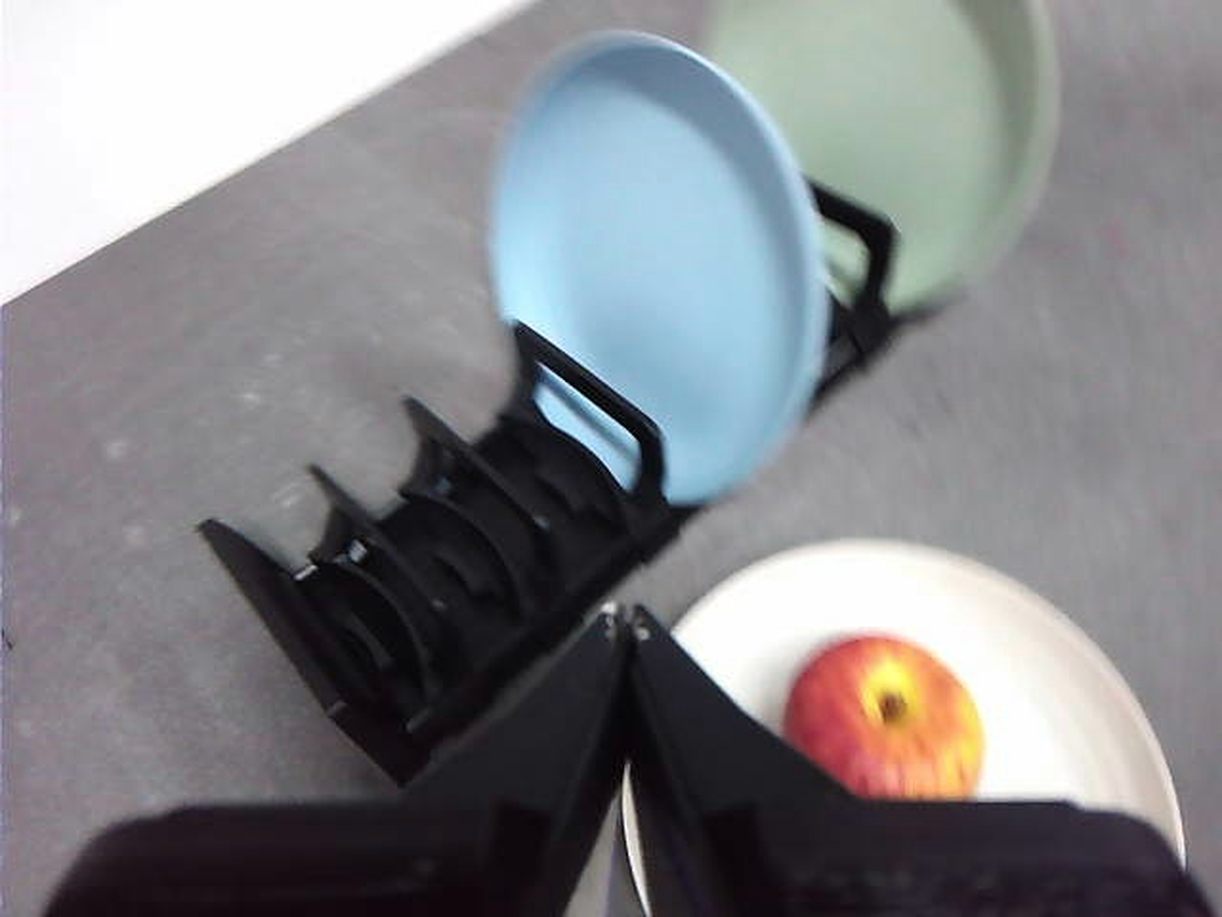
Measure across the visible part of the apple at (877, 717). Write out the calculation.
Real size ≈ 6.5 cm
Edge pixels: (785, 717), (978, 717)
Size in the image = 978 - 785 = 193 px
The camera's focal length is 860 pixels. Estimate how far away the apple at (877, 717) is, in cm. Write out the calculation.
Distance from the camera = focal length * real size / size in the image = 860 * 6.5 / 193 = 29.0 cm
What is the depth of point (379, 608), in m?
0.403
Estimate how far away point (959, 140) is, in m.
0.432
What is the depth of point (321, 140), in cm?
69.1
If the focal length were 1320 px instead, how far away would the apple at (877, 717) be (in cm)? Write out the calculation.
Distance from the camera = focal length * real size / size in the image = 1320 * 6.5 / 193 = 44.5 cm
